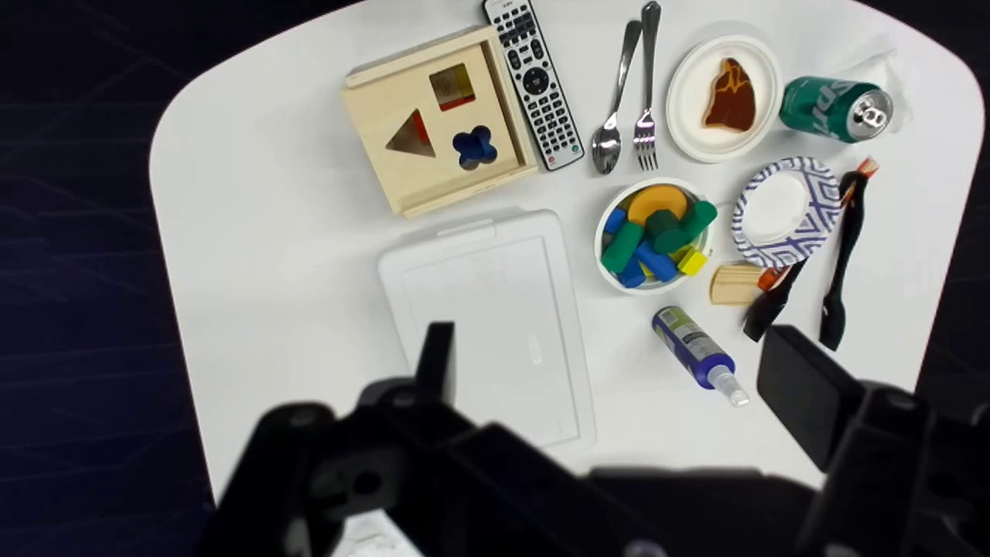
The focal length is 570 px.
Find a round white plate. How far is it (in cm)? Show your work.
Pixel: (685, 101)
Edge pixels: (665, 118), (780, 79)
Size in the image = √((780 − 665)² + (118 − 79)²) = 121 px
Actual size ≈ 15.0 cm
Distance = focal length × actual size / size in the image = 570 × 15.0 / 121 = 70.7 cm
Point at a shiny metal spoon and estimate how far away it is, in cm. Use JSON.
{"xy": [607, 148], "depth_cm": 67.9}
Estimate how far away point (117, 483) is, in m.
1.629
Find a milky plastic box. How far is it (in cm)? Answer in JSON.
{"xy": [496, 310], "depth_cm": 63.8}
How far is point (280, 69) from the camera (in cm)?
61.8
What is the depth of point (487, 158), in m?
0.578
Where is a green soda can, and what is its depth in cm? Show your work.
Pixel: (823, 107)
Edge pixels: (833, 138), (840, 78)
Size in the image = √((840 − 833)² + (138 − 78)²) = 60 px
Actual size ≈ 6.4 cm
Distance = focal length × actual size / size in the image = 570 × 6.4 / 60 = 60.8 cm
